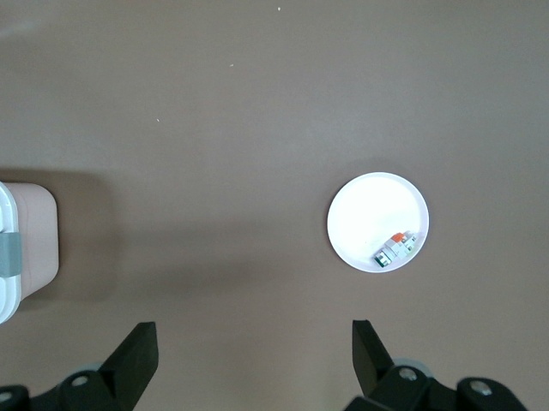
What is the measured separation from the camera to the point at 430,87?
59.3cm

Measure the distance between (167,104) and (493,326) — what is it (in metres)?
0.751

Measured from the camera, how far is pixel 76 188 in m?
0.626

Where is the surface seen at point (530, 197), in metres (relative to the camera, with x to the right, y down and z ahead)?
(0.471, -0.018, 0.610)

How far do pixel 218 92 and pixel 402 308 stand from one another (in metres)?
0.536

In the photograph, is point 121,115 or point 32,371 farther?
point 32,371

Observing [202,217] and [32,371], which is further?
[32,371]

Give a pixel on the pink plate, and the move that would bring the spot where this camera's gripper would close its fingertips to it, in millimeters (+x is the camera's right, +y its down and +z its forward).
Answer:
(378, 223), offset (200, -28, 452)

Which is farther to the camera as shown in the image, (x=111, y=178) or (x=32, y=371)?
(x=32, y=371)

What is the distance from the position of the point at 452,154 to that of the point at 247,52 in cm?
41.6

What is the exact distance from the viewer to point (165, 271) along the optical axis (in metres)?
0.640

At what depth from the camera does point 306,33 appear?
58.7 centimetres

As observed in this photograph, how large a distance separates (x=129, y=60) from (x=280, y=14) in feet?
0.935

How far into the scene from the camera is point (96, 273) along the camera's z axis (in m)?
0.643

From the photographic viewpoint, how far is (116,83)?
603mm

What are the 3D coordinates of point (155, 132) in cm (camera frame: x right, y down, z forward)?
(-22.4, -13.8, 61.2)

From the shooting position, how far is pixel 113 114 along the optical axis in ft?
2.000

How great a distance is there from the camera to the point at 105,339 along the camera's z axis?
65.7 cm
